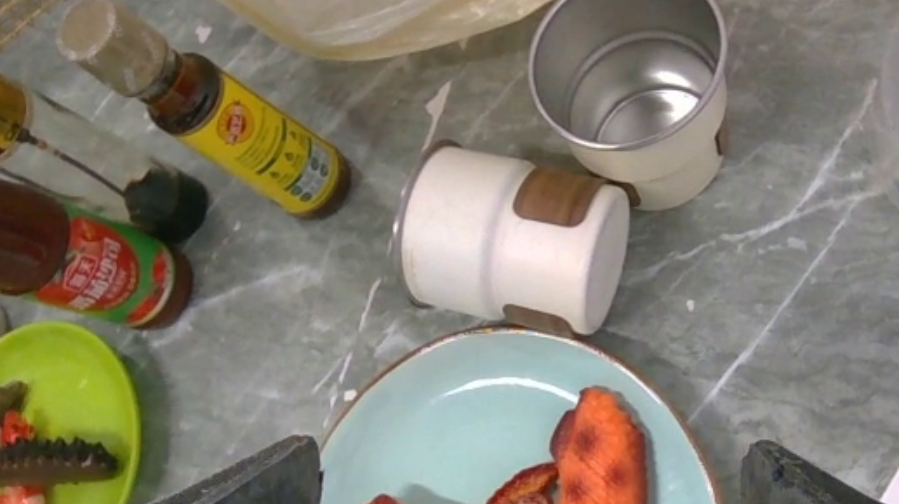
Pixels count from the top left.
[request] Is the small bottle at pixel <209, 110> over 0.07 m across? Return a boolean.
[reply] false
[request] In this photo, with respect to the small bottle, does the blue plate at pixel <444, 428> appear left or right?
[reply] right
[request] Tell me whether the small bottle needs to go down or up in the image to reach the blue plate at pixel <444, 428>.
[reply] down
